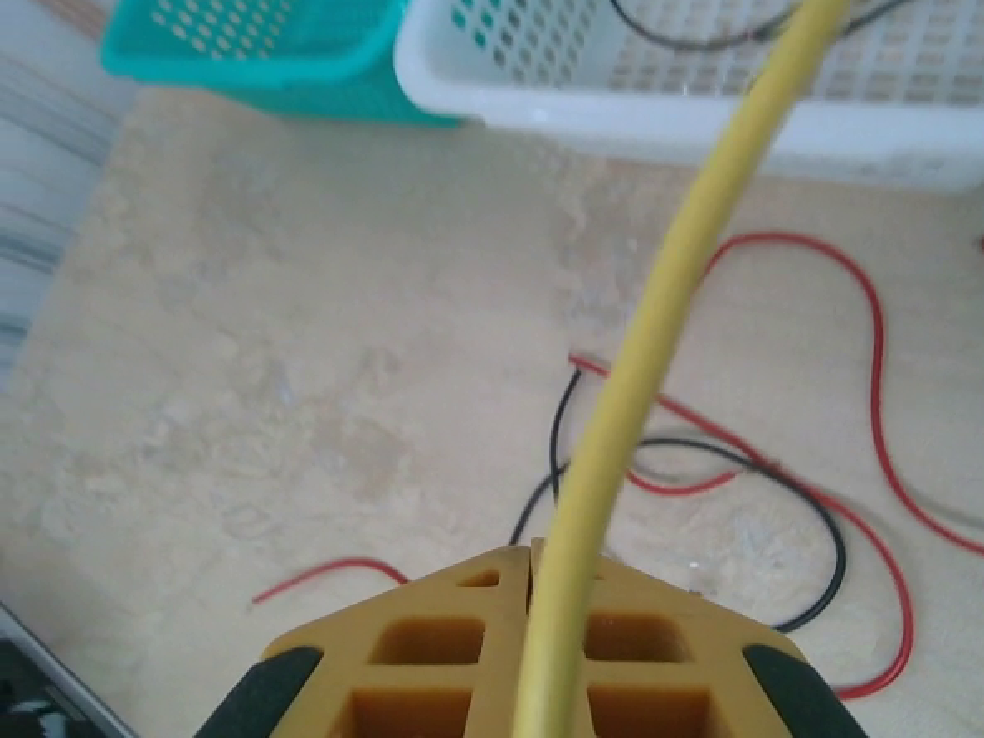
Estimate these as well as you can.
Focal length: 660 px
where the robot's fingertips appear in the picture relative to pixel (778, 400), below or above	below
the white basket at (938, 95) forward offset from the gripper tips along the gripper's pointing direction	21.9 cm
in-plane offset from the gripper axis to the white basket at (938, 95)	right by 16.8 cm; up by 4.1 cm
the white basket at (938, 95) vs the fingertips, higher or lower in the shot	higher
